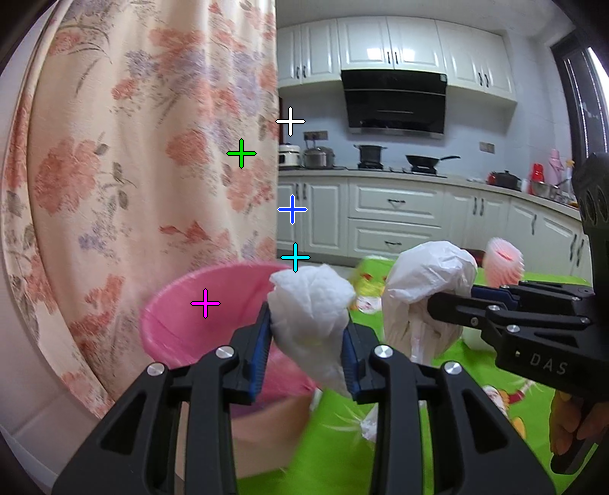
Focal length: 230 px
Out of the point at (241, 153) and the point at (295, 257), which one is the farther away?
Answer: the point at (295, 257)
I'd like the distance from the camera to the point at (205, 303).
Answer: 36.3 centimetres
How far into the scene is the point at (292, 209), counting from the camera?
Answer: 196.0 centimetres
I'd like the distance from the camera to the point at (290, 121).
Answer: 225.3 centimetres
